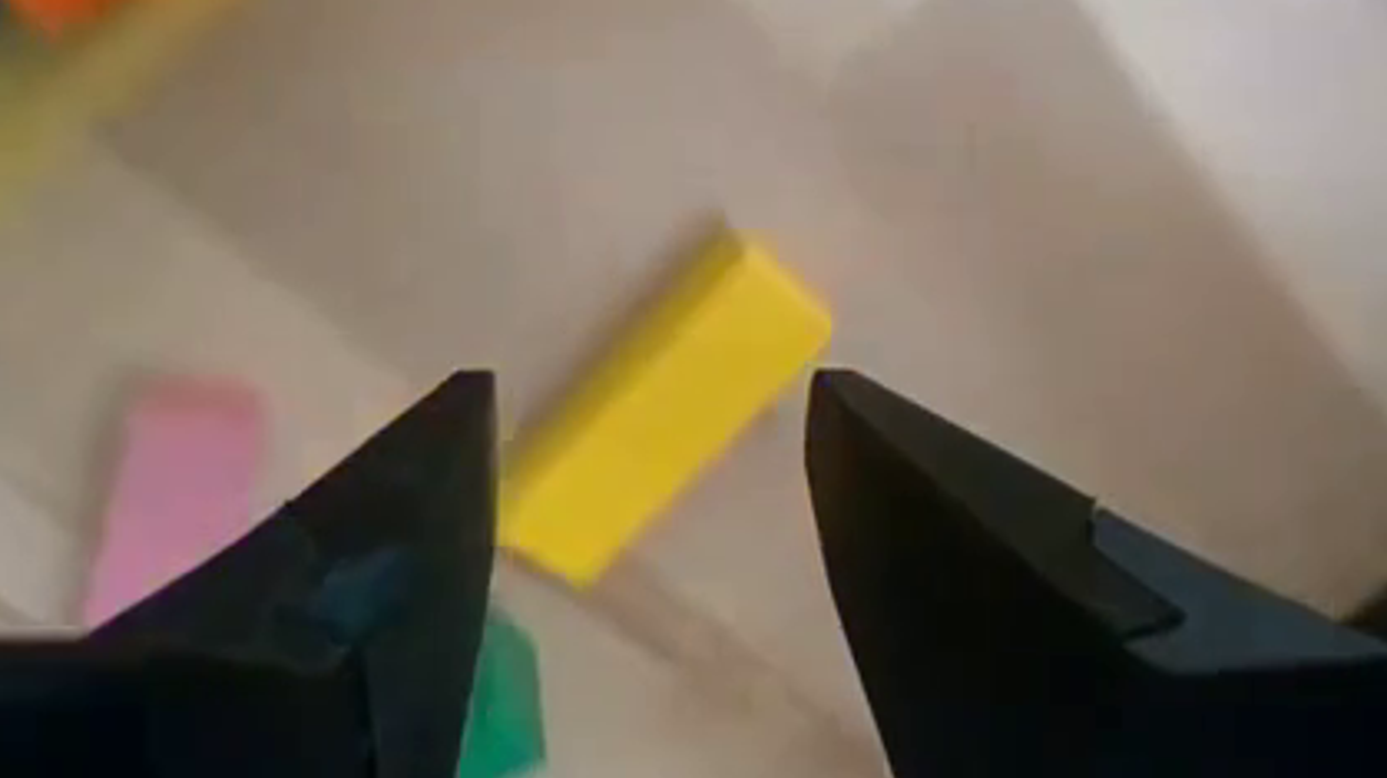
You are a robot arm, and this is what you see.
(1) If the yellow bar is to end up where the green block at column 504, row 733 is now, must it go left or right in the camera view?
1. left
2. right
Solution: 1
(2) Suppose something hits the green block at column 504, row 733 on the side next to the yellow bar. Does the green block at column 504, row 733 move right or left in the image?
1. right
2. left
Solution: 2
